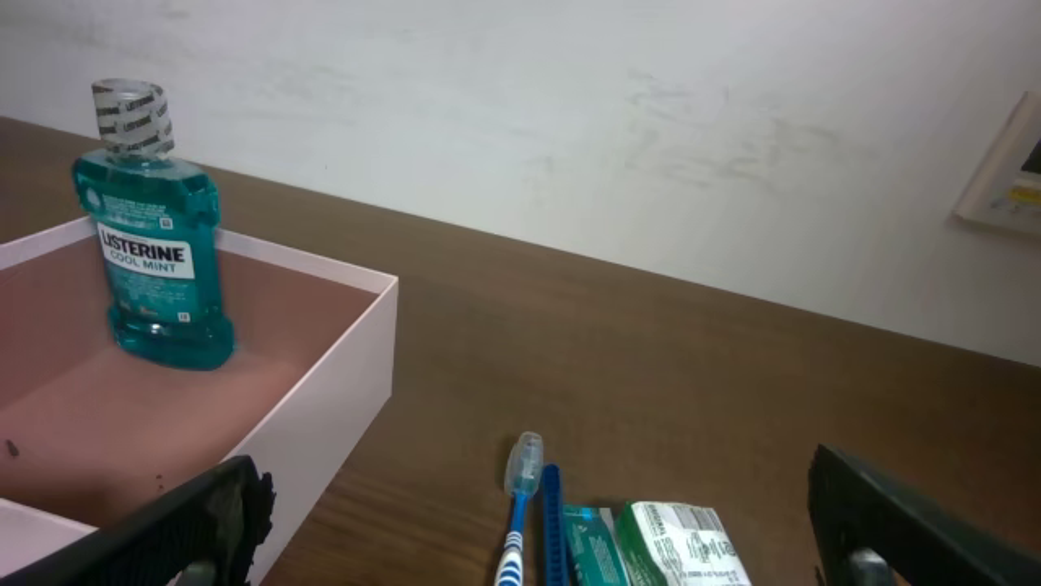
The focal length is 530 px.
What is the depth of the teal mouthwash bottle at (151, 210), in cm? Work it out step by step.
True size ≈ 17.5 cm
Edge pixels: (118, 79), (191, 368)
Size in pixels = sqrt((191 - 118)^2 + (368 - 79)^2) = 298 px
Distance from the camera = focal length * true size / size in pixels = 530 * 17.5 / 298 = 31.1 cm
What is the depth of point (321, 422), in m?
0.256
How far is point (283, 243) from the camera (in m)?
0.531
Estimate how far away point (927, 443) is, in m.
0.427
